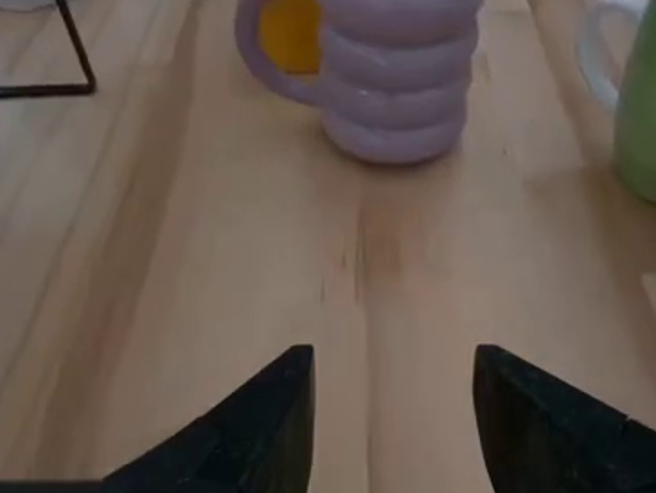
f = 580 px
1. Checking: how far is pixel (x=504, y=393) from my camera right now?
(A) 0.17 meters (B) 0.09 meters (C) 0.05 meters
B
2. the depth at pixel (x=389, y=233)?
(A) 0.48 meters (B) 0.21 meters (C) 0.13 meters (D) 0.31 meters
D
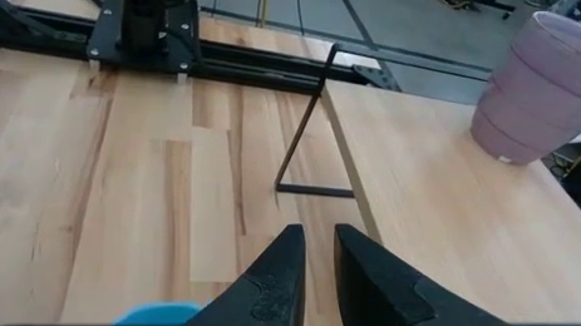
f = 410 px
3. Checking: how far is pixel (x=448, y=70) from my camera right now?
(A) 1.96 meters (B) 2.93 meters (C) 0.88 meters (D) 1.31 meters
B
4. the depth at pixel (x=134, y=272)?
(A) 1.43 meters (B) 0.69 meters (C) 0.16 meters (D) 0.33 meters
D
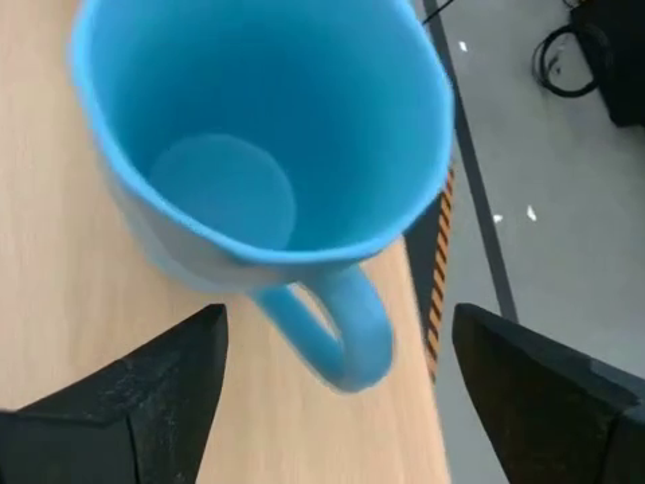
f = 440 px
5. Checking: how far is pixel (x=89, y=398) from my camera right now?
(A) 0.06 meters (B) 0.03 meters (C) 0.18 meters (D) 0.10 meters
A
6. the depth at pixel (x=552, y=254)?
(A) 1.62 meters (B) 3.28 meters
A
